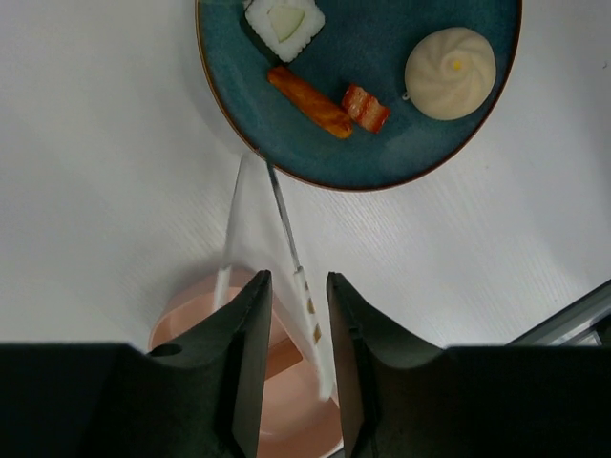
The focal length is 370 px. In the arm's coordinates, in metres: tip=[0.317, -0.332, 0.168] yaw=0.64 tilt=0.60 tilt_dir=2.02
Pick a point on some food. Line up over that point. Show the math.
Food: at (451, 67)
Where the gripper would land: (278, 204)
Gap right in the picture: about 0.106 m
Gap up in the picture: about 0.098 m
Picture right, in the arm's axes = (cos(yaw), sin(yaw)) = (cos(0.64), sin(0.64)) = (0.802, 0.597)
Picture up, in the arm's axes = (-sin(yaw), cos(yaw)) = (-0.597, 0.802)
Move = gap right * picture right + gap up * picture up = 0.106 * (0.802, 0.597) + 0.098 * (-0.597, 0.802) = (0.027, 0.142) m
Target = tip + move = (0.317, -0.332) + (0.027, 0.142) = (0.344, -0.190) m
Length of the move = sqrt(0.027^2 + 0.142^2) = 0.145 m
Already lined up (within 0.02 m)? 0.145 >= 0.02, so no
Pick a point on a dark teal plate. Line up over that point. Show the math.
Dark teal plate: at (364, 45)
Where the gripper would land: (278, 204)
Gap right in the picture: about 0.062 m
Gap up in the picture: about 0.116 m
Picture right, in the arm's axes = (cos(yaw), sin(yaw)) = (cos(0.64), sin(0.64)) = (0.802, 0.597)
Picture up, in the arm's axes = (-sin(yaw), cos(yaw)) = (-0.597, 0.802)
Move = gap right * picture right + gap up * picture up = 0.062 * (0.802, 0.597) + 0.116 * (-0.597, 0.802) = (-0.020, 0.130) m
Target = tip + move = (0.317, -0.332) + (-0.020, 0.130) = (0.297, -0.202) m
Length of the move = sqrt((-0.020)^2 + 0.130^2) = 0.132 m
Already lined up (within 0.02 m)? 0.132 >= 0.02, so no
